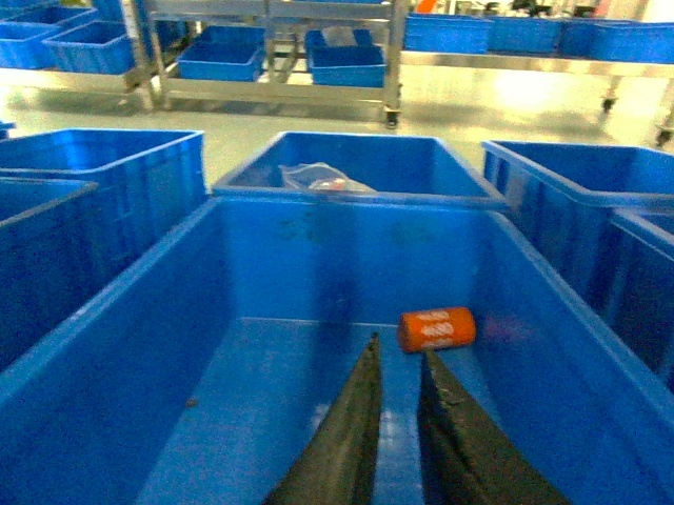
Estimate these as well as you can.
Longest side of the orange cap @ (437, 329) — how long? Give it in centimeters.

It's 8.6cm long.

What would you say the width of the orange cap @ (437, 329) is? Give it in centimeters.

About 4.6cm, judging by the image.

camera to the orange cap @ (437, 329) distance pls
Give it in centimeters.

Approximately 46.6cm.

